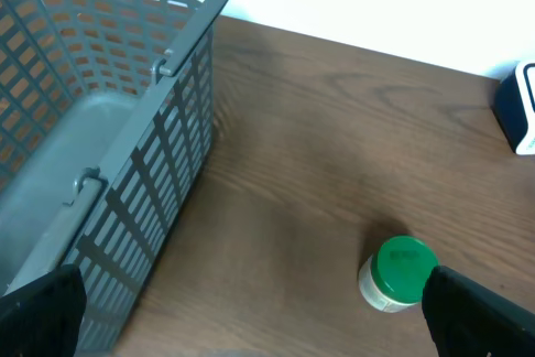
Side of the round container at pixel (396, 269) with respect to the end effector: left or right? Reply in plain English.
Horizontally, the round container at pixel (396, 269) is offset from the gripper to the right.
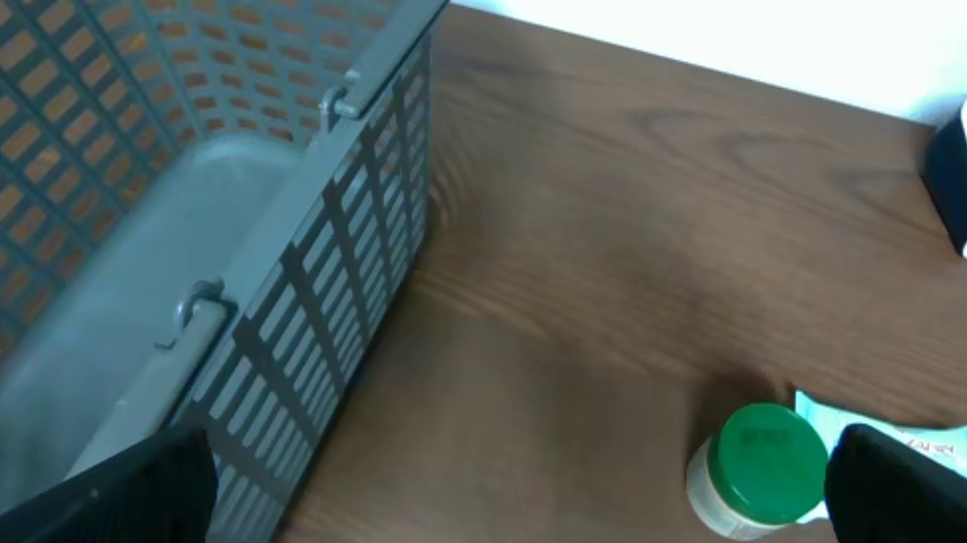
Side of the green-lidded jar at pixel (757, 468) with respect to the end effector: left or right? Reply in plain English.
Horizontally, the green-lidded jar at pixel (757, 468) is offset from the gripper to the right.
